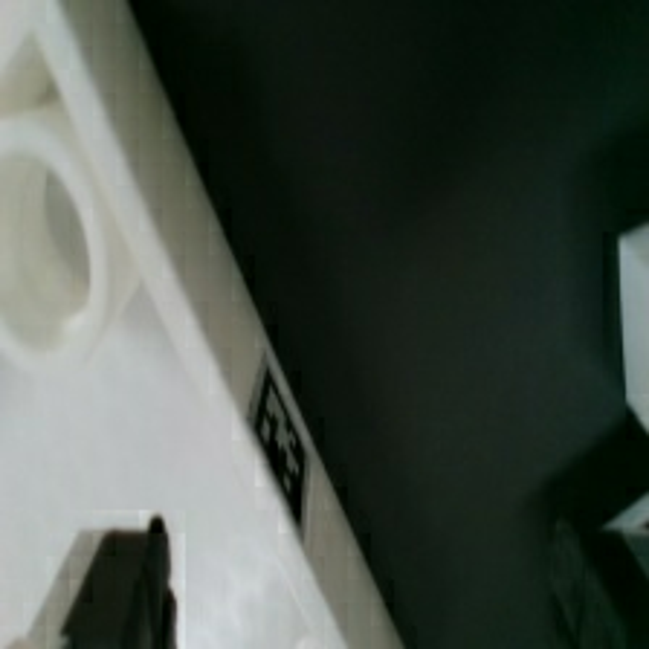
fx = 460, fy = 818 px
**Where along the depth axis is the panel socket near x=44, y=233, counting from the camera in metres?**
About 0.122 m.

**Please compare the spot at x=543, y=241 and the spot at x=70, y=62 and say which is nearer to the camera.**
Pretty sure it's the spot at x=70, y=62.

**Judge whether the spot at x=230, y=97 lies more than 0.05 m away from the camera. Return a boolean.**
true

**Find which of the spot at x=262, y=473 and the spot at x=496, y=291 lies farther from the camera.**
The spot at x=496, y=291 lies farther out.

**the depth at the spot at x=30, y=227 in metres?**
0.117 m from the camera.

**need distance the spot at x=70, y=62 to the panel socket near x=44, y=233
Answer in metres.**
Looks like 0.045 m.

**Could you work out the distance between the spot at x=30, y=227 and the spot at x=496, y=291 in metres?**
Estimated: 0.125 m.

